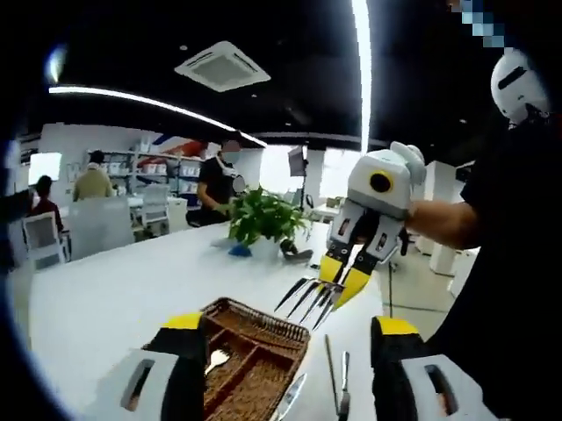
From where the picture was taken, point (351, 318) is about 0.494 meters away.
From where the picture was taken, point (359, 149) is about 4.995 meters away.
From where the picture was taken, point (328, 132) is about 4.501 meters away.
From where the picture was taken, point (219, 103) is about 3.176 meters away.
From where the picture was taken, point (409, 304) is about 1.703 meters away.
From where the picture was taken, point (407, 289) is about 2.045 meters away.
